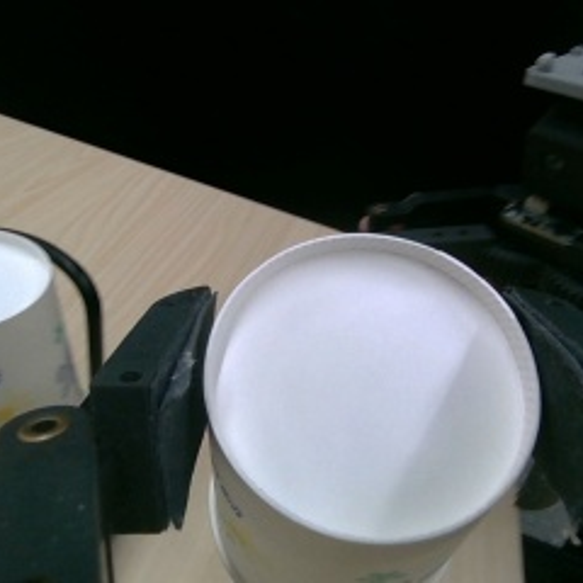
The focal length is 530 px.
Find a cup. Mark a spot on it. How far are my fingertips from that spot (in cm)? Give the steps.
Where the fingertips would meet: at (351, 326), depth ≈ 11.4 cm
Cup: at (372, 382), depth ≈ 8.2 cm
Forward = object depth − fingertip depth = 8.2 − 11.4 = -3.2 cm
Right of the fingertips ≈ 0.1 cm
Down from the fingertips ≈ 0.7 cm
Total distance = √(forward² + right² + down²) = √((-3.2)² + 0.1² + 0.7²) = 3.3 cm
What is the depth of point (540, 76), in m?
0.180
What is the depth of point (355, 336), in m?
0.085
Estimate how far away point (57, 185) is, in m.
0.469
